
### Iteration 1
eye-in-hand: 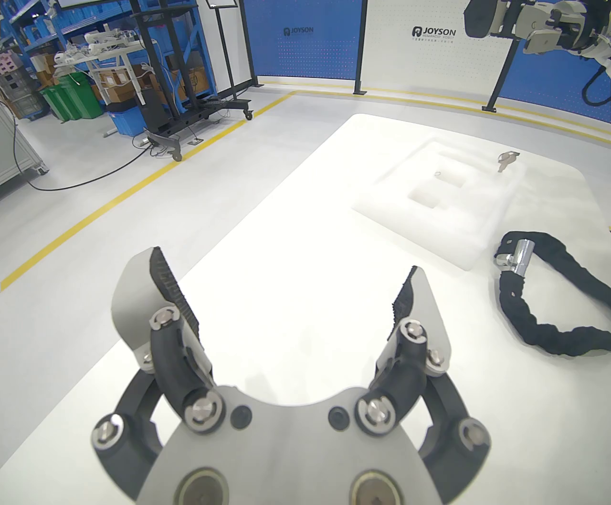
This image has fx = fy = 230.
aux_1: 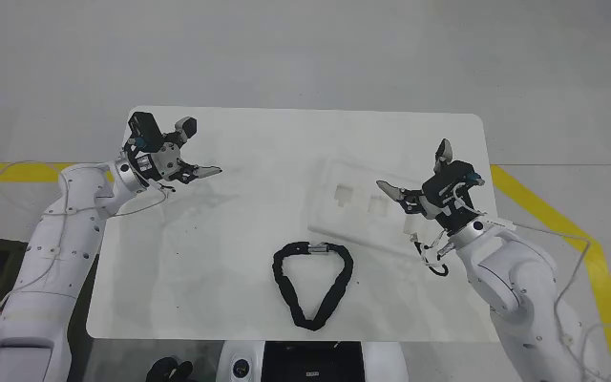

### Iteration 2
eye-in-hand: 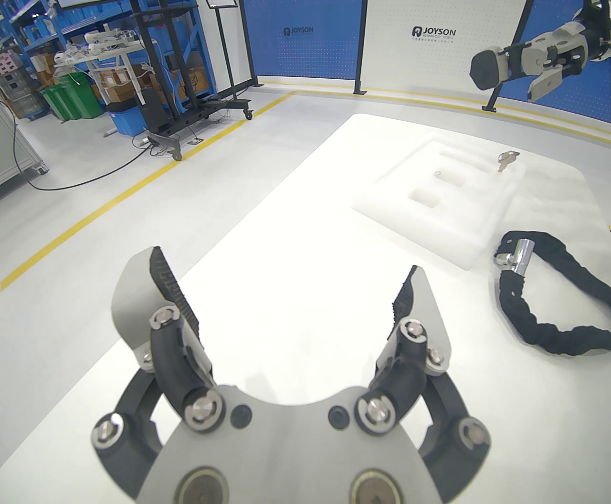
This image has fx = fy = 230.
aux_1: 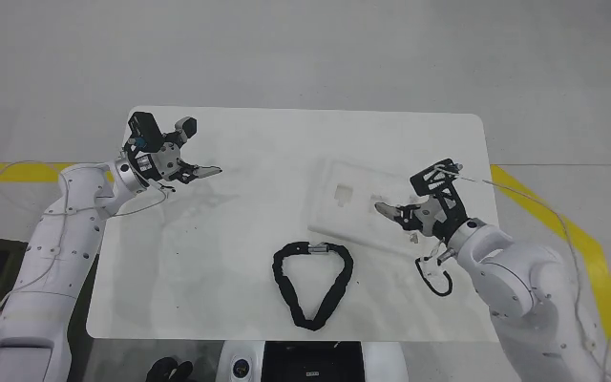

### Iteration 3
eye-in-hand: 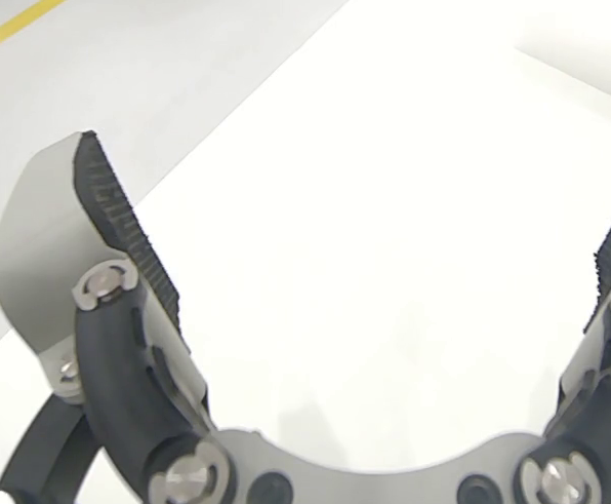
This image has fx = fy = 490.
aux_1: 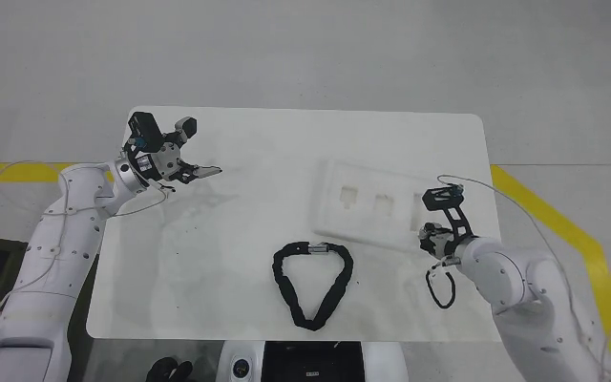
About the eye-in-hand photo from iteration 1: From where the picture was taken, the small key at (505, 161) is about 0.37 m away.
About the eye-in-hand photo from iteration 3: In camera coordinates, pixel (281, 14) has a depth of 1.44 m.
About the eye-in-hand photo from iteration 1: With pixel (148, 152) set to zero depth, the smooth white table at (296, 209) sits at -1.67 m.
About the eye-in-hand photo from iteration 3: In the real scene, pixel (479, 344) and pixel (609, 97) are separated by 0.22 m, point to point.
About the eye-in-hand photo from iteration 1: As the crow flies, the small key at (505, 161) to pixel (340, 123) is 2.11 m.
